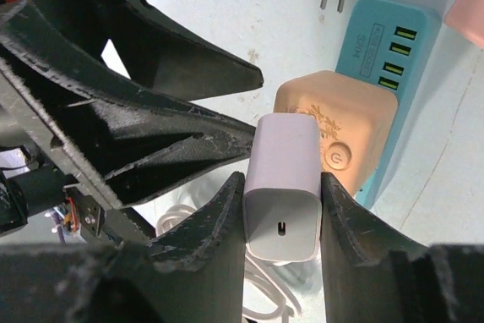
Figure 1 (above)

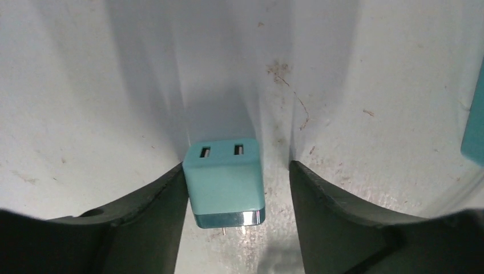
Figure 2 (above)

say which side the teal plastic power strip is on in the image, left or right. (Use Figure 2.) right
